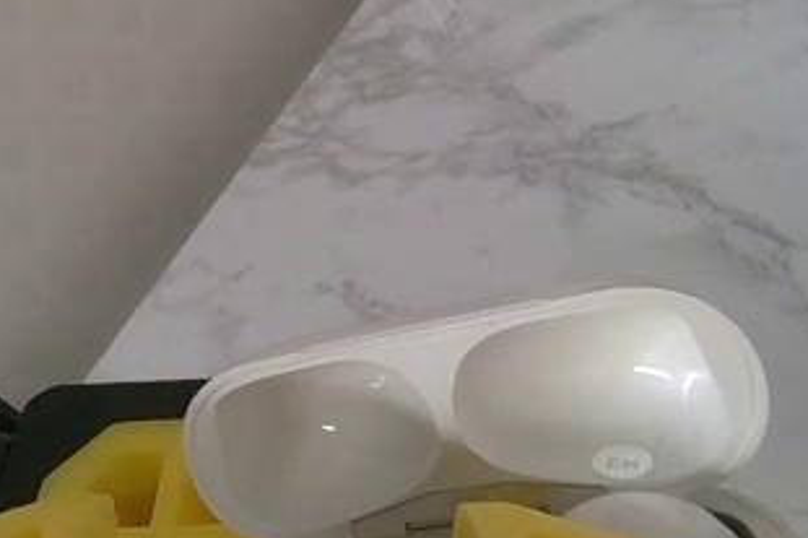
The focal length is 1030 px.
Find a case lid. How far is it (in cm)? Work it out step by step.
Location: (359, 432)
Opposite edges: (187, 459), (762, 370)
Apparent span = √((762 - 187)² + (459 - 370)²) = 582 px
Real span ≈ 6.2 cm
Distance = focal length · real span / apparent span = 1030 · 6.2 / 582 = 11.0 cm
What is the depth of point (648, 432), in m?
0.105
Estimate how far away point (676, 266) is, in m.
0.499
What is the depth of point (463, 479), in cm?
11.2
